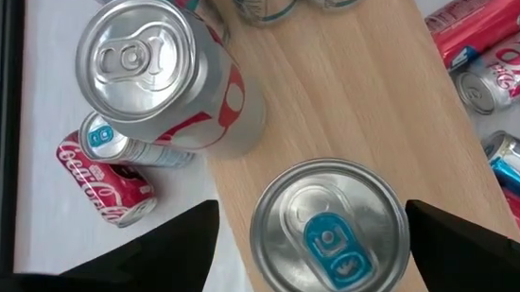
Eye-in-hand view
In the picture, does the red cola can @ (103, 179) sit to the left or to the right of the jaws of the gripper?

left

In this wrist camera shot, should the small blue-tabbed can @ (117, 147) be moved to the right or to the left to line up with the gripper?

right

